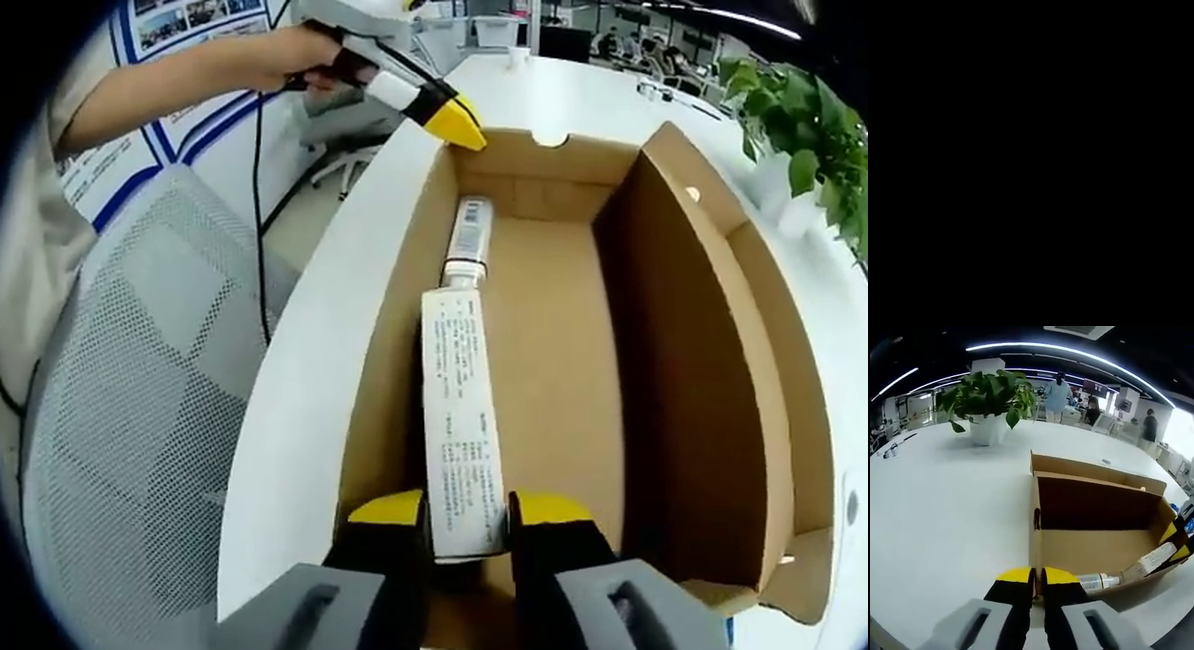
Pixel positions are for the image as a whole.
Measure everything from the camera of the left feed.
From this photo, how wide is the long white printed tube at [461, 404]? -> 27 mm
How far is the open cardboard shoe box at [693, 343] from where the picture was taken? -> 138 mm
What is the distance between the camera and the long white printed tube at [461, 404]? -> 122 mm
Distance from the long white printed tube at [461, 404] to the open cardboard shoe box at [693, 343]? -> 126 mm
